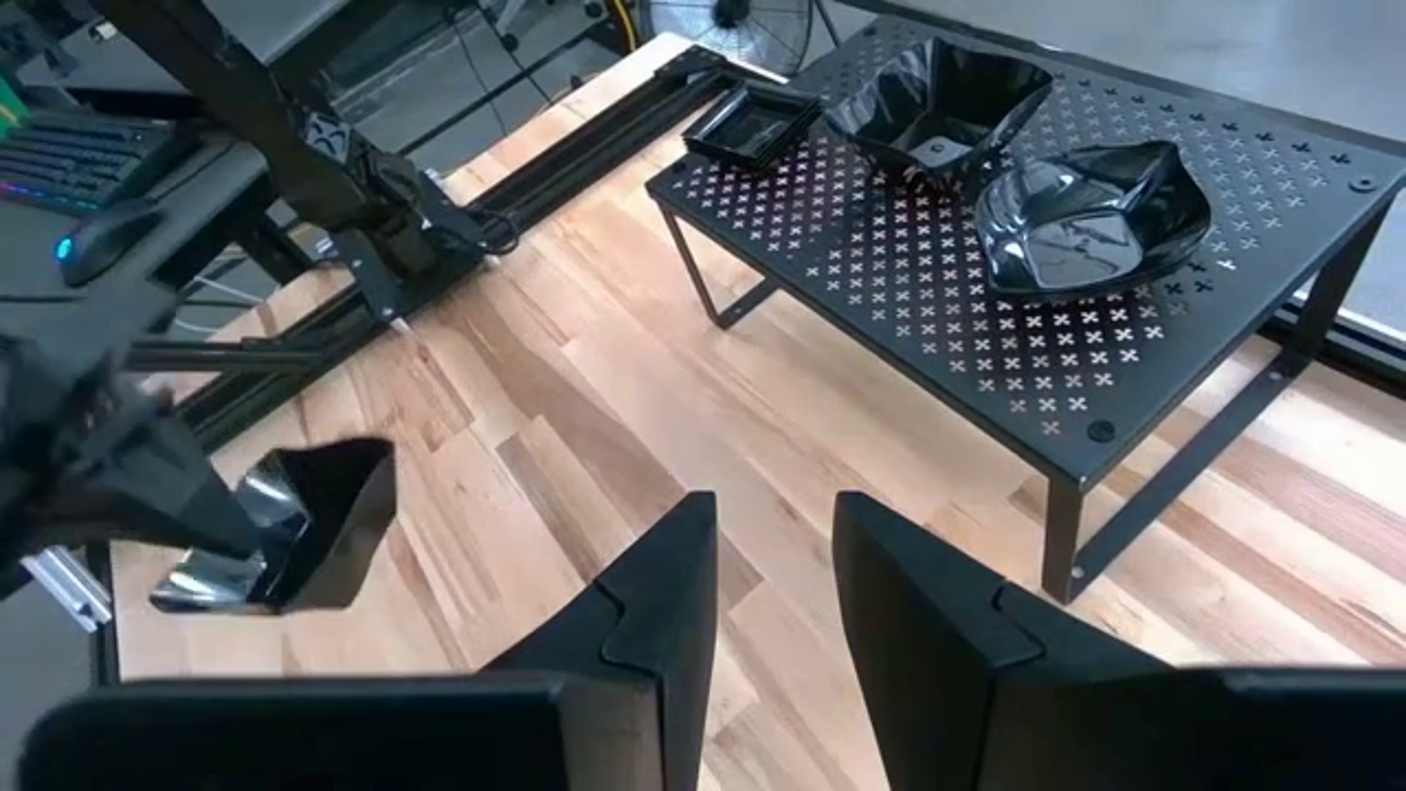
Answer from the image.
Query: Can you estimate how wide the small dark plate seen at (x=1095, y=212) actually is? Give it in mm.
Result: Around 90 mm.
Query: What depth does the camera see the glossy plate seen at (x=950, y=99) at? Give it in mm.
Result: Around 401 mm.
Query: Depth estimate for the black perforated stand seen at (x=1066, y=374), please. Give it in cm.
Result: Around 29.5 cm.
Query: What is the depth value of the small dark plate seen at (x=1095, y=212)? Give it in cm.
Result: Around 29.5 cm.
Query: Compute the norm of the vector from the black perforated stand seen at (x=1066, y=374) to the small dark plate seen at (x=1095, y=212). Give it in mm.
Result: Around 69 mm.
